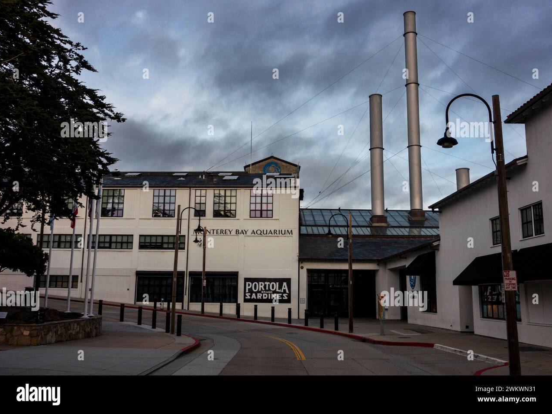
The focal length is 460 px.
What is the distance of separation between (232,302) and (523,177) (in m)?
26.7

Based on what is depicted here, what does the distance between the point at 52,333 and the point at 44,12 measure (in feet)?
38.0

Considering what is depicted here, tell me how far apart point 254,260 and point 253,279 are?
157 cm

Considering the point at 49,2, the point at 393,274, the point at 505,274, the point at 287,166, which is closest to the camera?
the point at 505,274

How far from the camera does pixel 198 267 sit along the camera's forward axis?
39815 millimetres

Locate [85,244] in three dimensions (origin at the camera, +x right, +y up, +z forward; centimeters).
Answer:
(-1686, -332, 4054)

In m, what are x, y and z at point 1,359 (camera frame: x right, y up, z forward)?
(-7.32, -4.07, 12.20)

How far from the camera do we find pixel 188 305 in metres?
39.3

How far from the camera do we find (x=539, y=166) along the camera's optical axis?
17.3m

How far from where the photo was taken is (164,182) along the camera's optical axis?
4282 cm

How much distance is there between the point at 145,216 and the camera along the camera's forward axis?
136 feet

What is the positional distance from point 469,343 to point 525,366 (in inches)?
231

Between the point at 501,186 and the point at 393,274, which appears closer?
the point at 501,186

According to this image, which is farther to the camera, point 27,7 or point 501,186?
point 27,7

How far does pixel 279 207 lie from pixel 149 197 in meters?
11.9

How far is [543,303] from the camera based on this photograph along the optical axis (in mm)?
17121

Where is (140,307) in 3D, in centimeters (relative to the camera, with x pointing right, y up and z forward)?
(-764, -563, 2569)

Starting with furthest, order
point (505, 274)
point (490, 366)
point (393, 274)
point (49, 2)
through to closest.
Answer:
1. point (393, 274)
2. point (49, 2)
3. point (490, 366)
4. point (505, 274)

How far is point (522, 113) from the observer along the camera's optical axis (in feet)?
58.5

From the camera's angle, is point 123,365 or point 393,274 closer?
point 123,365

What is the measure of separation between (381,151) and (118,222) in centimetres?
3114

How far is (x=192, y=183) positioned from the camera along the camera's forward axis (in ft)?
139

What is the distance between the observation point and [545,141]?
55.4 feet
